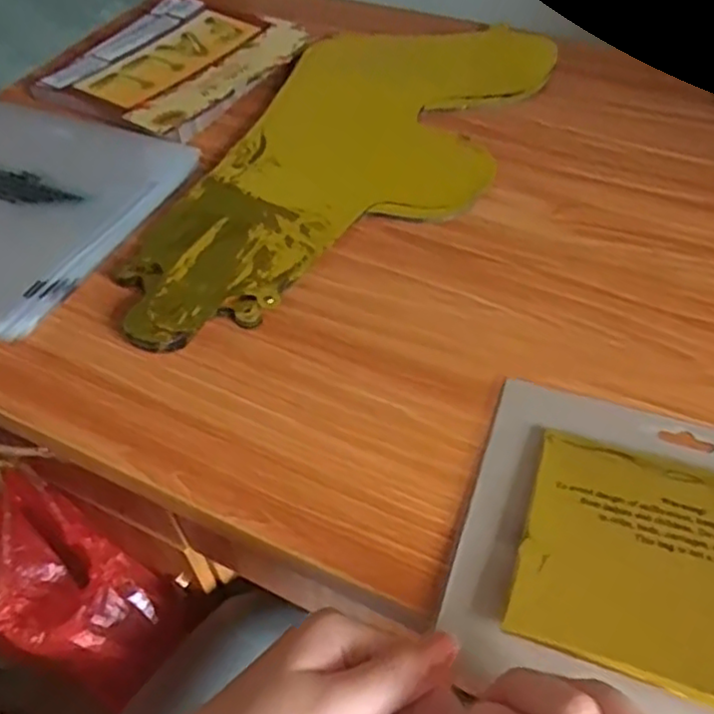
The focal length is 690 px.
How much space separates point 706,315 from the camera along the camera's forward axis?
1.328ft

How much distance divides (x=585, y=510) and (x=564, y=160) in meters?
0.293

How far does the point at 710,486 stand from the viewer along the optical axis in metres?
0.332

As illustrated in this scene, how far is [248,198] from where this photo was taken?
0.486m

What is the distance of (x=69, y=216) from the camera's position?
497 mm

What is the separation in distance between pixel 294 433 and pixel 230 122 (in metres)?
0.317

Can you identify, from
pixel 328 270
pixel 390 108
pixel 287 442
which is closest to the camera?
pixel 287 442

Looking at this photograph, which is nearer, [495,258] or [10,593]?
[495,258]

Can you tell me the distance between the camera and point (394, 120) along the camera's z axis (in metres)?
0.556

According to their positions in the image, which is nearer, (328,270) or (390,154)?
(328,270)

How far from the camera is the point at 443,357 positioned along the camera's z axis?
0.395 meters

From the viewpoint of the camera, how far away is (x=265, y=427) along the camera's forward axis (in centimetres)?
37.4

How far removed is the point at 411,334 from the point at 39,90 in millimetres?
405

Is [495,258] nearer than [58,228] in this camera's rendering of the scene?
Yes

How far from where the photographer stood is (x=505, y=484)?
13.49 inches

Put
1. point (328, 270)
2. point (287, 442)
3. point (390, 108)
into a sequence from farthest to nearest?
point (390, 108), point (328, 270), point (287, 442)

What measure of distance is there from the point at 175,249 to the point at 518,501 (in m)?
0.272

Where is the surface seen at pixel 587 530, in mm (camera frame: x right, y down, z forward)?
(106, 80, 316)

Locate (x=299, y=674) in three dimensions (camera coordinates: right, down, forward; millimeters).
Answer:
(-22, 124, 268)

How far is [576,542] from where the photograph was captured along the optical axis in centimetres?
31.2

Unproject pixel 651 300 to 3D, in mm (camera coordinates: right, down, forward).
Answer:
(178, -34, 415)

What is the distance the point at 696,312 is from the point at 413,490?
20.5 centimetres

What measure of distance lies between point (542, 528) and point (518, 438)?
5.5cm
